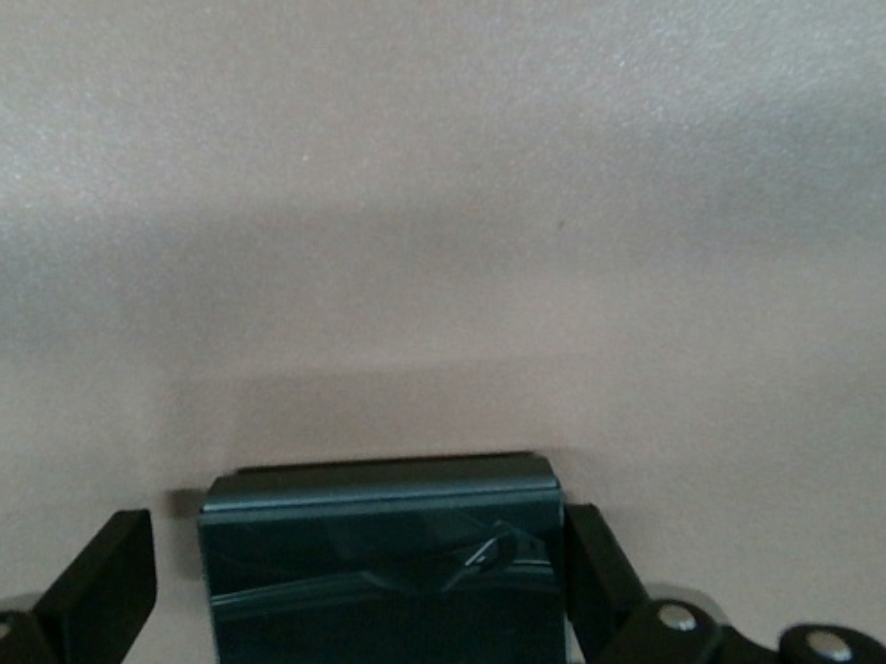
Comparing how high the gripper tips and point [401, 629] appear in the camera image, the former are higher.
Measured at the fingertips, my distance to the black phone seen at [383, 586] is 31 mm.
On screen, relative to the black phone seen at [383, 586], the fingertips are higher.
